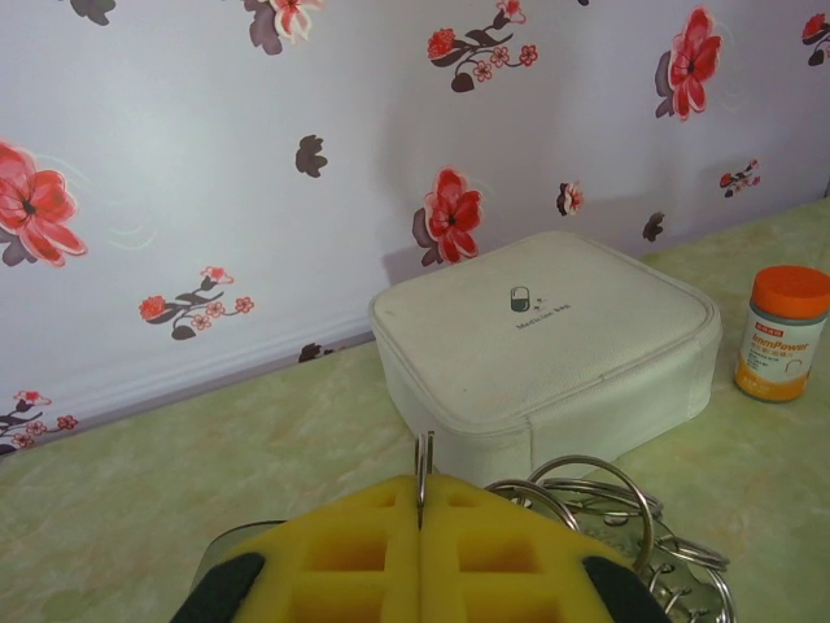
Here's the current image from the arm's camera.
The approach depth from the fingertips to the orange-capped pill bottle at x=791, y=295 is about 27.7 centimetres.
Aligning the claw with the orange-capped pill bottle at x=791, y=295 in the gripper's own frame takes 27.9 centimetres right and 10.4 centimetres down.
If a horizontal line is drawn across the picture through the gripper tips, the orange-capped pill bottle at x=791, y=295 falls above it.
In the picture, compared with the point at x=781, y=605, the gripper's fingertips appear higher.
